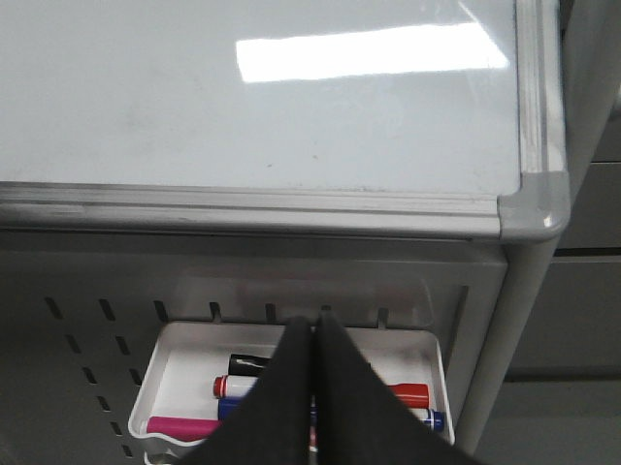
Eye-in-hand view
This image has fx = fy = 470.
(1) fingertips to the small white tray at pixel [290, 349] under 6 cm? True or false?
Solution: True
